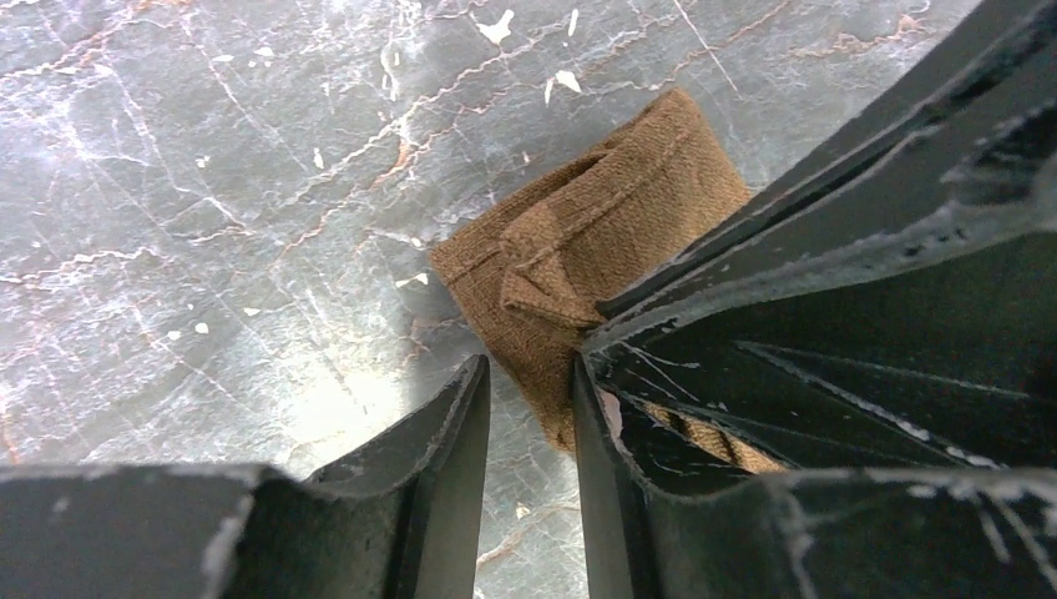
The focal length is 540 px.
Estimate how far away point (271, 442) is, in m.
0.149
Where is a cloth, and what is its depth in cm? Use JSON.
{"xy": [573, 237], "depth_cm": 12.2}
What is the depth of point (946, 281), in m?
0.056
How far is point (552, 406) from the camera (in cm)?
14.5
